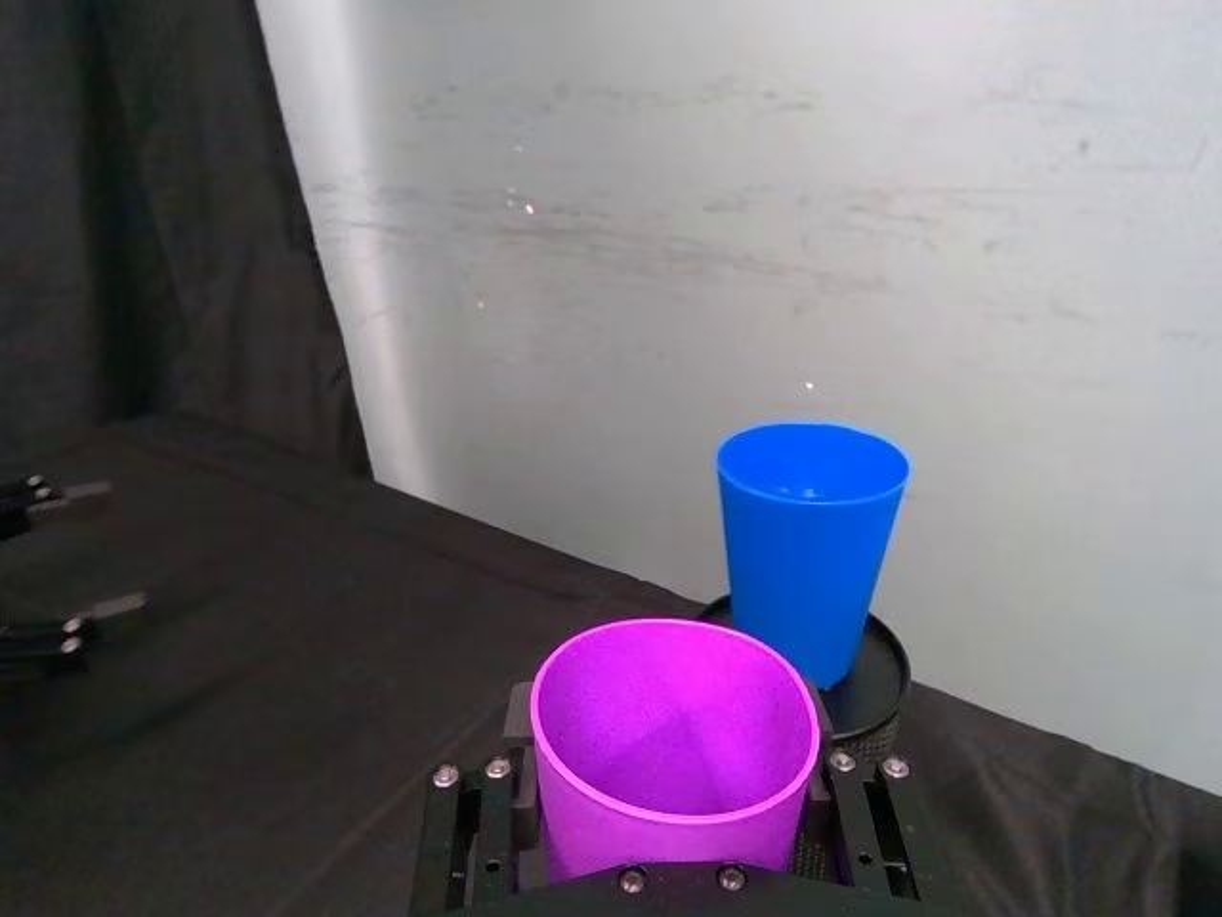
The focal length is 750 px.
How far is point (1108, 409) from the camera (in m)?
0.564
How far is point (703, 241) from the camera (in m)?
0.699
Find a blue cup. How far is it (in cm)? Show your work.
Position in the image: (808, 532)
Opposite edges: (722, 524), (879, 571)
Span in pixels = √((879 − 722)² + (571 − 524)²) = 164 px
True span ≈ 5.3 cm
Depth = focal length × true span / span in pixels = 750 × 5.3 / 164 = 24.2 cm
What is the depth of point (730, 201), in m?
0.670
